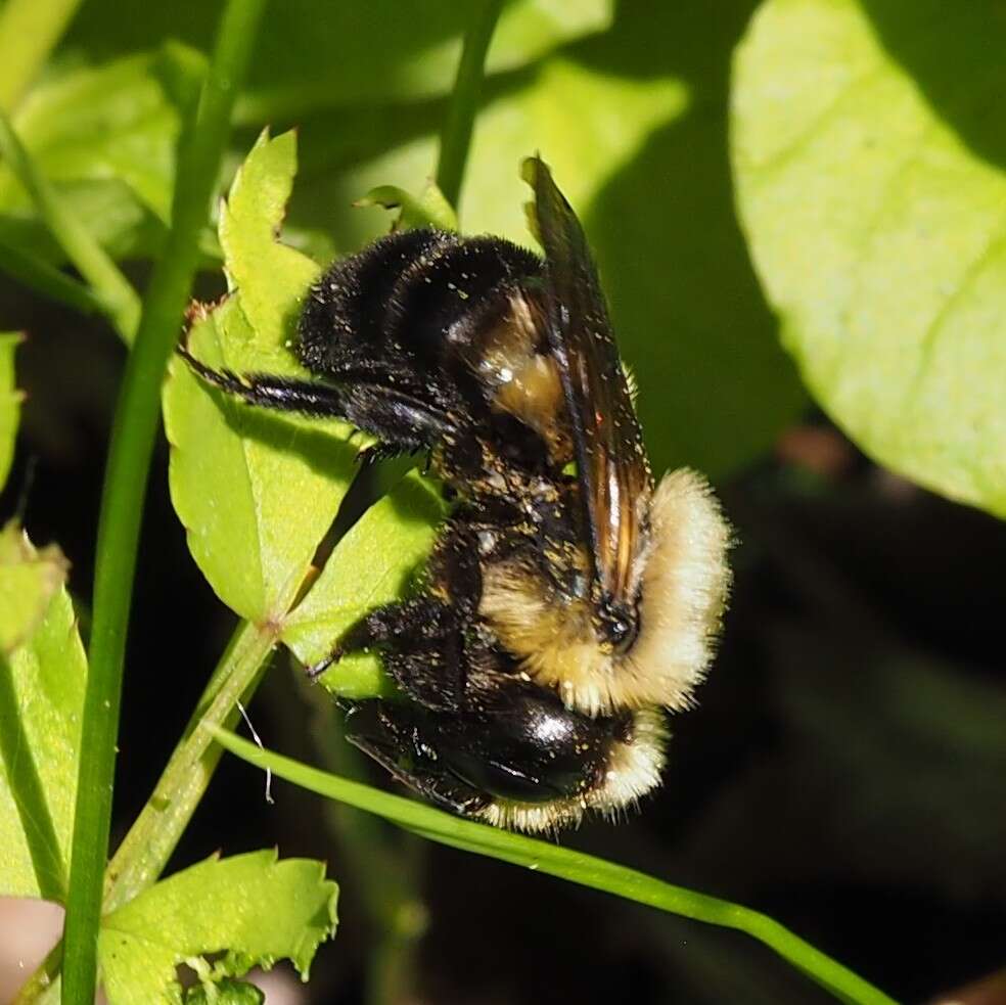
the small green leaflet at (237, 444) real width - 0.5 cm
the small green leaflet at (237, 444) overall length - 1.3 cm
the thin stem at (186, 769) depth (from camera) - 6.3 cm
